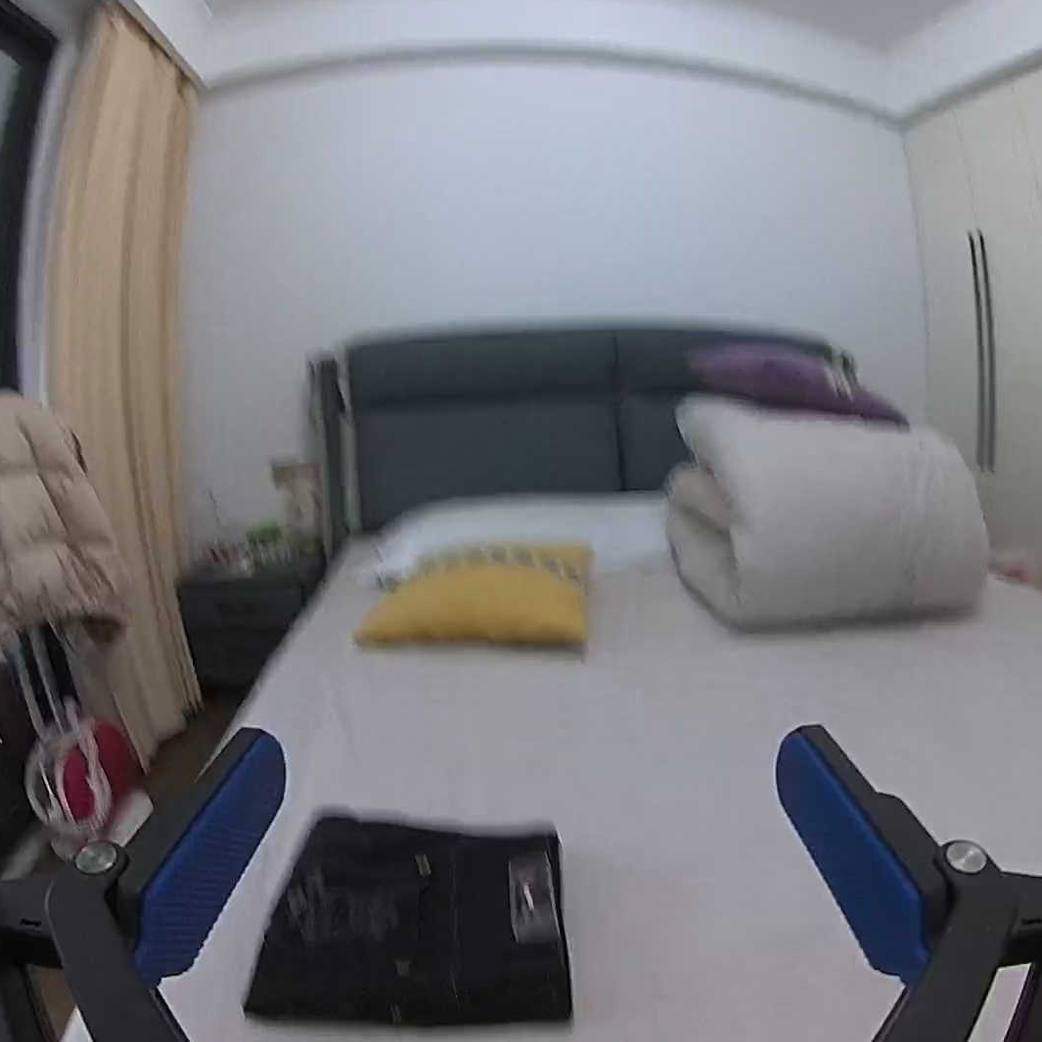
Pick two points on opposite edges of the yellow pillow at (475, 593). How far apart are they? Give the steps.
True span: about 39.5 cm
Edges: (382, 593), (588, 595)
Span in the image = sqrt((588 - 382)^2 + (595 - 593)^2) = 206 px
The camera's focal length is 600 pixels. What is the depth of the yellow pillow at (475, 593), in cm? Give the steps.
Distance from the camera = focal length * true span / span in the image = 600 * 39.5 / 206 = 115.0 cm
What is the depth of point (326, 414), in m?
1.898
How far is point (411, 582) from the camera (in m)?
1.157
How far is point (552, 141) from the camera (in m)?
1.858
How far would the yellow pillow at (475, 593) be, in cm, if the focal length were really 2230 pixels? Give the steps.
Distance from the camera = focal length * true span / span in the image = 2230 * 39.5 / 206 = 427.6 cm
